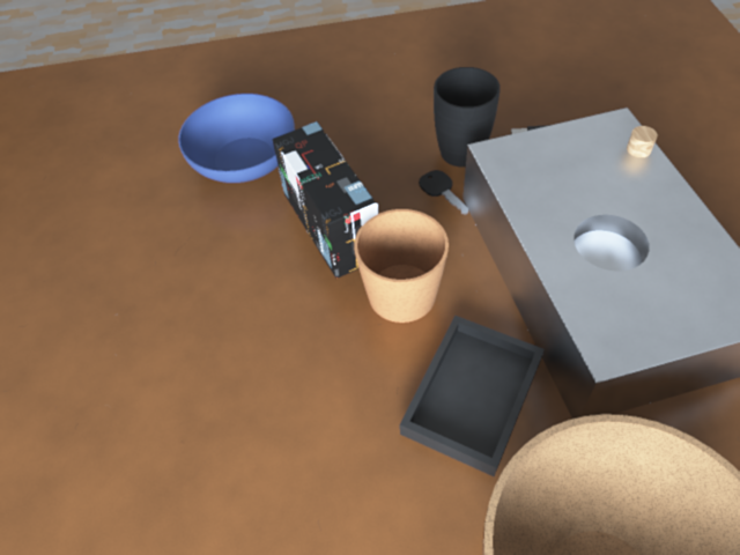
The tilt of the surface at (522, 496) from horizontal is 63 degrees.
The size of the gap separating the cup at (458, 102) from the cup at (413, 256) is 0.104 m.
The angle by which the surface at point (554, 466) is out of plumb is 24 degrees.
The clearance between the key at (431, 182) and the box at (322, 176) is 0.066 m.
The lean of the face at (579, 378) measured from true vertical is 0 degrees.
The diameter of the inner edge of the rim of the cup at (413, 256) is 0.060 m.
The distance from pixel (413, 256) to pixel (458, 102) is 0.159 m.
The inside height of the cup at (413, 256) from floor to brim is 0.055 m.
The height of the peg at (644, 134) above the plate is 0.015 m.
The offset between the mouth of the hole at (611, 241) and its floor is 0.017 m.
